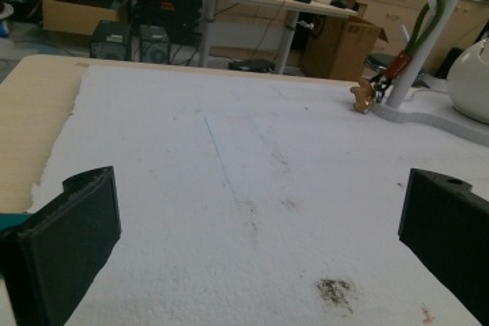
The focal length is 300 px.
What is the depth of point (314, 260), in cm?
19.3
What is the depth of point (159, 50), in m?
1.57
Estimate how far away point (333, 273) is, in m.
0.19
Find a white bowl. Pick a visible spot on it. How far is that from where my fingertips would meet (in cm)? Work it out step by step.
Where the fingertips would meet: at (254, 182), depth ≈ 11.4 cm
White bowl: at (482, 76), depth ≈ 39.9 cm
Ahead = object depth − fingertip depth = 39.9 − 11.4 = 28.5 cm
Right of the fingertips ≈ 33.6 cm
Down from the fingertips ≈ -12.5 cm
Distance = √(ahead² + right² + down²) = √(28.5² + 33.6² + (-12.5)²) = 45.8 cm
